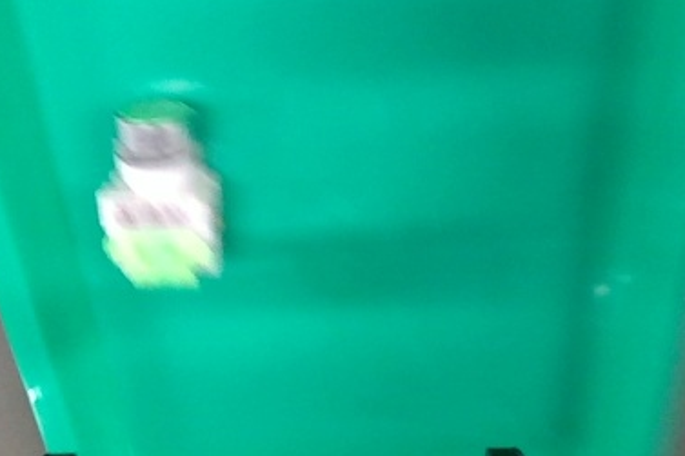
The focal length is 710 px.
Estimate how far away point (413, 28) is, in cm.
24.2
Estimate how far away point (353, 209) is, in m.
0.273
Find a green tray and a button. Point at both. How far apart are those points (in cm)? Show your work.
Green tray: at (653, 244), depth ≈ 26.0 cm
Button: at (160, 195), depth ≈ 24.2 cm
Gap across the image ≈ 17.9 cm
Depth gap = 26.0 − 24.2 = 1.8 cm
Straight-line distance = √(gap across the image² + depth gap²) = √(17.9² + 1.8²) = 18.0 cm
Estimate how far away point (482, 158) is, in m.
0.263
